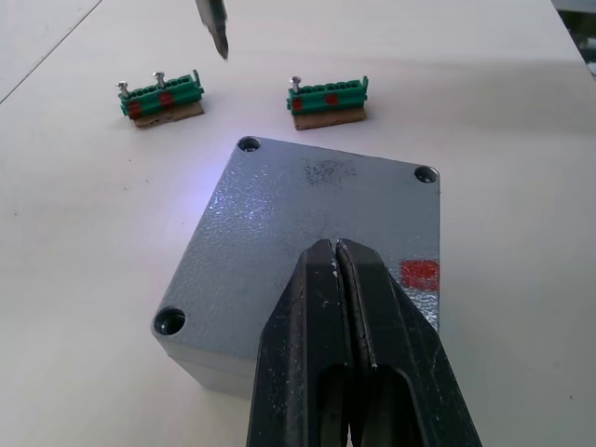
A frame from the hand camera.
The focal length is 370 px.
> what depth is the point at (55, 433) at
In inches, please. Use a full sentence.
Looking through the camera, the point at (55, 433) is about 5.1 inches away.
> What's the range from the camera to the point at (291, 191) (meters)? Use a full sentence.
In camera coordinates, the point at (291, 191) has a depth of 0.127 meters.
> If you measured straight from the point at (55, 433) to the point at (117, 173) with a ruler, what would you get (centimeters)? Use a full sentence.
The point at (55, 433) and the point at (117, 173) sit about 12.6 centimeters from each other.
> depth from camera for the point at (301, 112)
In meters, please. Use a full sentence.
From the viewpoint of this photo, the point at (301, 112) is 0.224 meters away.
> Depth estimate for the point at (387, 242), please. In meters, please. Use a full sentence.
Looking through the camera, the point at (387, 242) is about 0.116 meters away.
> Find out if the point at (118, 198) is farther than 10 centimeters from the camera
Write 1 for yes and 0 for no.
1
